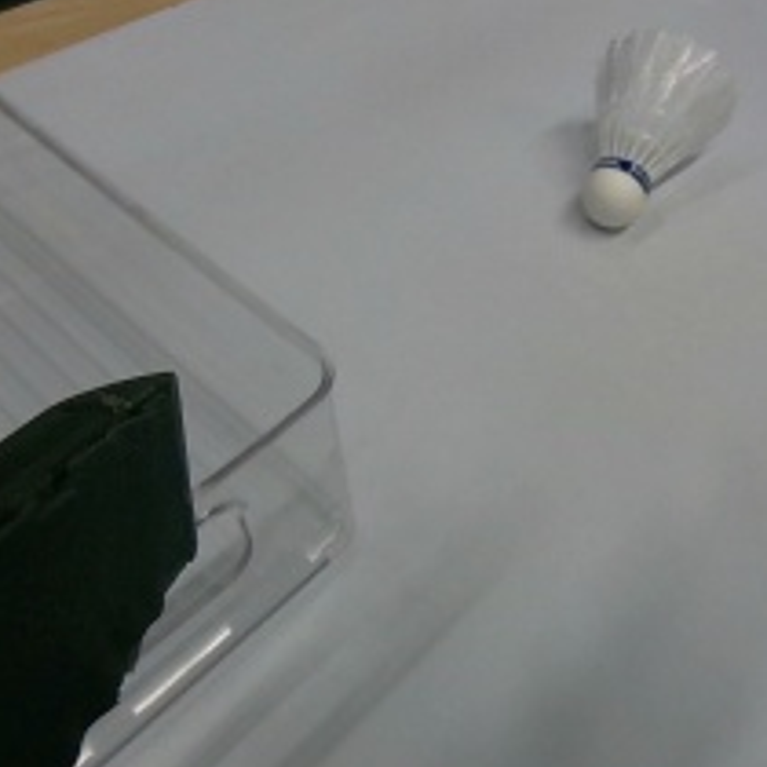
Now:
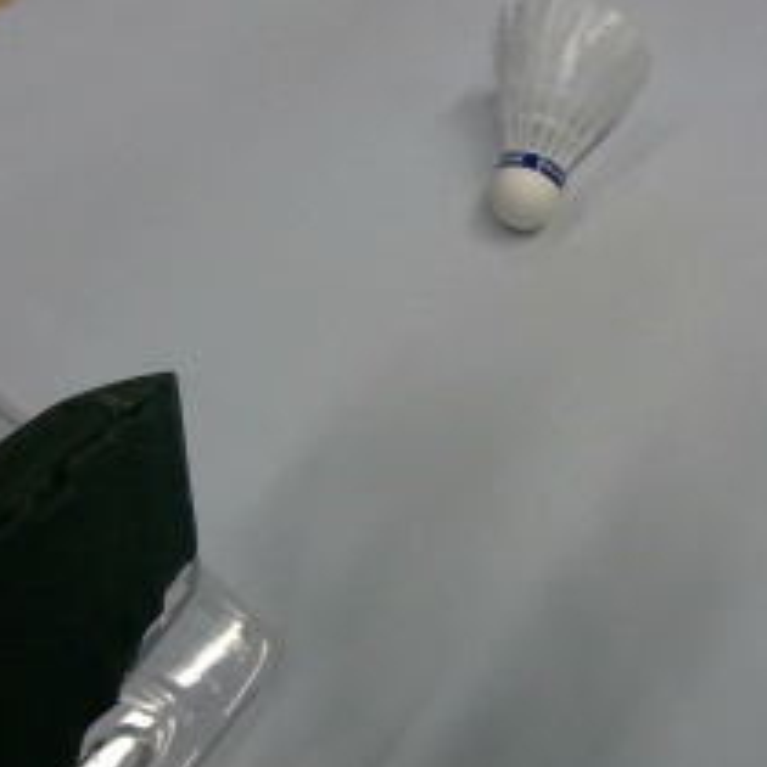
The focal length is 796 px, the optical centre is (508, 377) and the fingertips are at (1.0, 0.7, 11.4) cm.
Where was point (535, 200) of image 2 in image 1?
[624, 202]
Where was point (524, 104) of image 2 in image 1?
[622, 119]
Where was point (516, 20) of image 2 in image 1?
[623, 50]
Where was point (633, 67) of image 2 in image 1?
[720, 104]
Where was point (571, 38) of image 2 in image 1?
[672, 68]
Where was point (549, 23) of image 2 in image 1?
[653, 54]
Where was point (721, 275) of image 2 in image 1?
out of view
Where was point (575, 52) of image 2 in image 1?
[673, 80]
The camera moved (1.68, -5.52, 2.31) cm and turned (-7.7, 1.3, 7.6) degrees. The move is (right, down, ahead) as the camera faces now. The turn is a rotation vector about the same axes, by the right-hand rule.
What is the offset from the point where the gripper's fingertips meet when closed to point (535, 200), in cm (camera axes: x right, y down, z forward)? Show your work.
In image 1: (624, 202)
Lens distortion: small
Without the rotation = (624, 202) rotated by (7.7, -1.3, -7.6) degrees = (578, 73)
Shift in y = 73 − 200 = -127 px
Pixels from centre = 73 − 377 = -304 px
Depth = (focal length × move down − pixels from centre × move ahead) ÷ shift = (796 × (-5.52) − (-304) × 2.31) ÷ (-127) = (-4393.92 − (-702.24)) ÷ (-127) = -3691.68 ÷ (-127) = 29.1 cm
Right of the camera = (x − centre x) × depth ÷ focal length = (535 − 508) × 29.1 ÷ 796 = 1.0 cm
Down from the camera = (y − centre y) × depth ÷ focal length = (200 − 377) × 29.1 ÷ 796 = -6.5 cm
From the fingertips = (right, down, depth) − fingertips = (1.0, -6.5, 29.1) − (1.0, 0.7, 11.4) = (0.0, -7.2, 17.7) cm
Is that point where the fingertips would close? no
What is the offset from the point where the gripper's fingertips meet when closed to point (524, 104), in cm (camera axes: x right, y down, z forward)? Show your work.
In image 1: (622, 119)
Lens distortion: small
Without the rotation = (622, 119) rotated by (7.7, -1.3, -7.6) degrees = (565, -17)
Shift in y = -17 − 104 = -121 px
Pixels from centre = -17 − 377 = -394 px
Depth = (focal length × move down − pixels from centre × move ahead) ÷ shift = (796 × (-5.52) − (-394) × 2.31) ÷ (-121) = (-4393.92 − (-910.14)) ÷ (-121) = -3483.78 ÷ (-121) = 28.8 cm
Right of the camera = (x − centre x) × depth ÷ focal length = (524 − 508) × 28.8 ÷ 796 = 0.6 cm
Down from the camera = (y − centre y) × depth ÷ focal length = (104 − 377) × 28.8 ÷ 796 = -9.9 cm
From the fingertips = (right, down, depth) − fingertips = (0.6, -9.9, 28.8) − (1.0, 0.7, 11.4) = (-0.4, -10.6, 17.4) cm
Is that point where the fingertips would close? no
